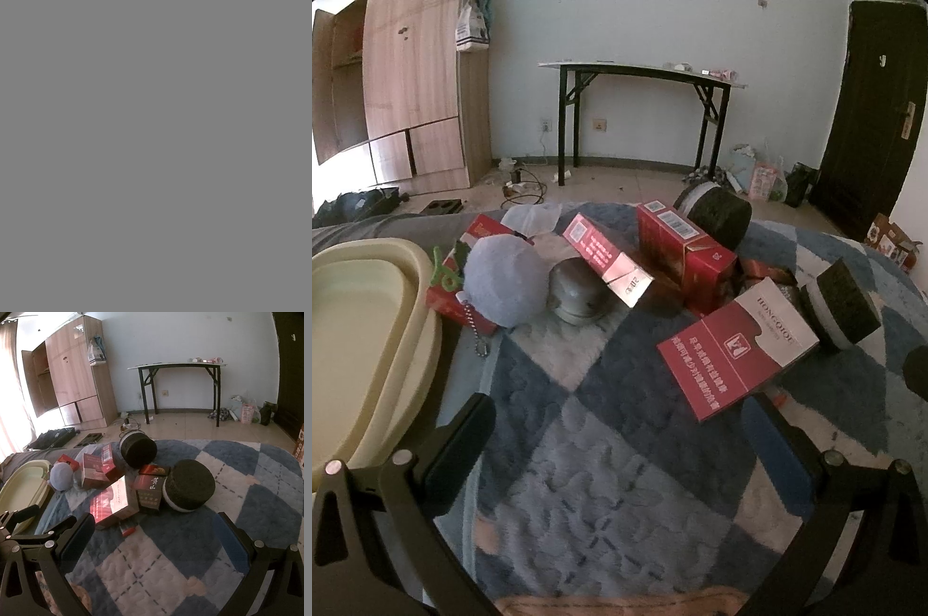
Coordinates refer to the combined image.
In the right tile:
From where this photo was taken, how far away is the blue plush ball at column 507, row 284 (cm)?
17 centimetres.
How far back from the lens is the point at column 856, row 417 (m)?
0.17 metres.
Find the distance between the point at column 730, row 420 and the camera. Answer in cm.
17 centimetres.
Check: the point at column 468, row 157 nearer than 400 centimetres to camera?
Yes.
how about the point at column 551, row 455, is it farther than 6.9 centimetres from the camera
Yes.
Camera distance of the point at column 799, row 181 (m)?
1.91 metres.
